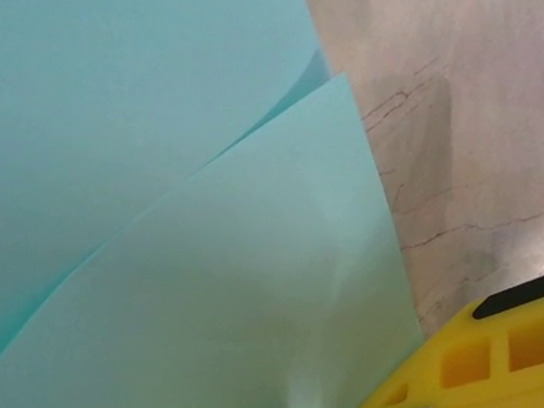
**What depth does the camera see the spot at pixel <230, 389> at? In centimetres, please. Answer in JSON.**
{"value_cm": 7.8}

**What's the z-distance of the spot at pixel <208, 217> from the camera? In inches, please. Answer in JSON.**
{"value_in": 2.7}

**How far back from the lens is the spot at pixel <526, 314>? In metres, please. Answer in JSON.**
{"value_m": 0.094}

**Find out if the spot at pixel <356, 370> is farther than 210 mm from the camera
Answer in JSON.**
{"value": false}

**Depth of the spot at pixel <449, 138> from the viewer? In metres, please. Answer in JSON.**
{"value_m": 0.097}

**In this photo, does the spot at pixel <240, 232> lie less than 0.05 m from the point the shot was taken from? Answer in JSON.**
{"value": false}

